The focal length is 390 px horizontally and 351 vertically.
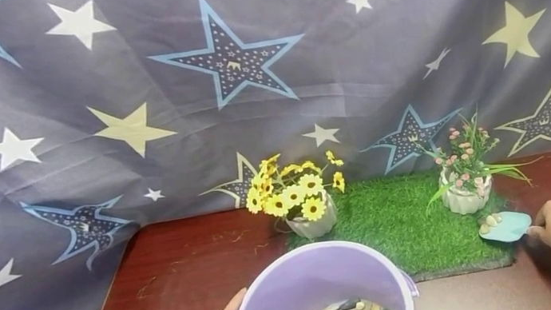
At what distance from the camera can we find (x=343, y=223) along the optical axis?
72.0 cm

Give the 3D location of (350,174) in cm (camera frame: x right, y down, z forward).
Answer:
(14.1, 4.2, 74.7)

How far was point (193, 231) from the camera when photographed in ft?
2.84

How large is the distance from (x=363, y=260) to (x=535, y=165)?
0.44m

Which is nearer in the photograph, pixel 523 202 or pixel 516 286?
pixel 516 286

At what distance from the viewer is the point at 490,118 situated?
0.61 meters

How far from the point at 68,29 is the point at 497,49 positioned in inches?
21.68

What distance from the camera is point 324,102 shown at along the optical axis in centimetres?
59.3

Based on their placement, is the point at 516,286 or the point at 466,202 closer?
the point at 516,286

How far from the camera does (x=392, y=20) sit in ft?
1.52

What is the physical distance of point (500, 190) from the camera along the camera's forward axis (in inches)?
25.90

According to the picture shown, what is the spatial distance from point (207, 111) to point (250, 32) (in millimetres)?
180

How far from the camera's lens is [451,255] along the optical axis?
2.003ft

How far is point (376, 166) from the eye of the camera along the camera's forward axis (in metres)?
0.73

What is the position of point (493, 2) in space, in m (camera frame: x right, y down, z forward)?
(0.287, -0.229, 0.461)

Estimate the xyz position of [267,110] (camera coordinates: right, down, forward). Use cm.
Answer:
(-1.1, -7.7, 62.9)

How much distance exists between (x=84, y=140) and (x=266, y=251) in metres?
0.35

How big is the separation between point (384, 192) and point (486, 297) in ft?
0.88

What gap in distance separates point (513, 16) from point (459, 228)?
397 millimetres

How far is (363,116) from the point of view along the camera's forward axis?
583mm
